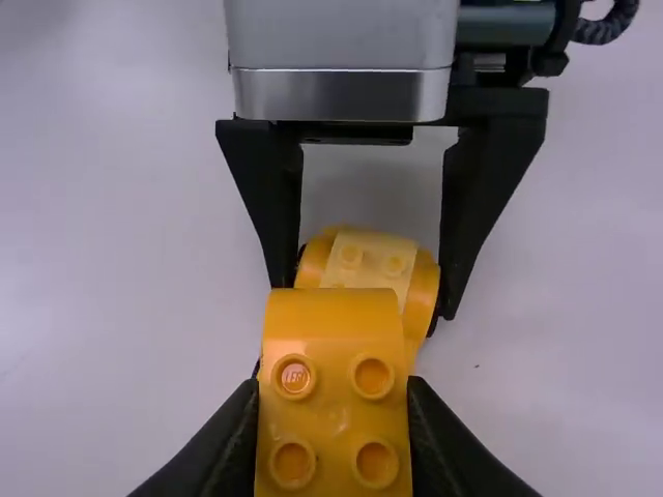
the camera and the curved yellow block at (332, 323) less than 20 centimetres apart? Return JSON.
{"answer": true}
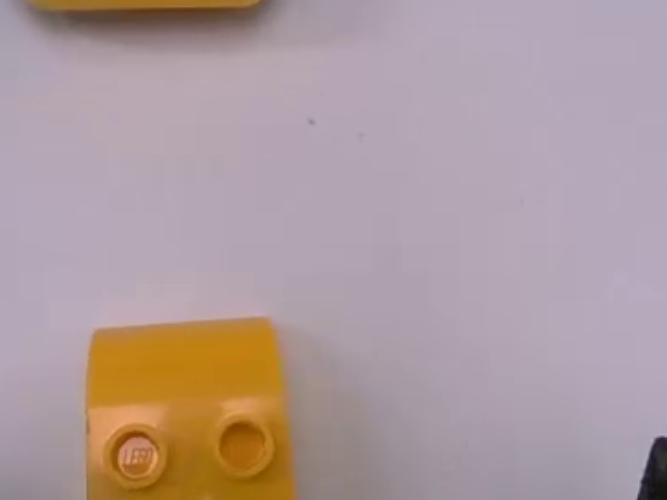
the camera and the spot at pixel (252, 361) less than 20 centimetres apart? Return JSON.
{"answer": true}
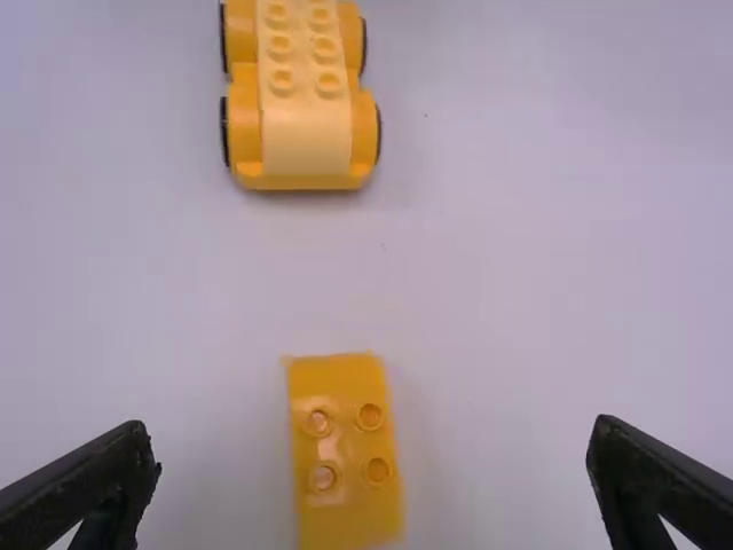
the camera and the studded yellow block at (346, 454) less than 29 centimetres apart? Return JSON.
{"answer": true}
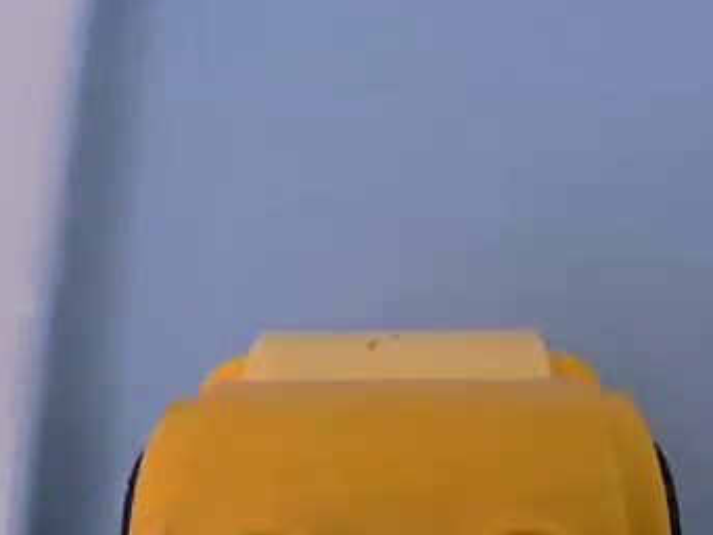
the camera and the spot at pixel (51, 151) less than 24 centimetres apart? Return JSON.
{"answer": true}
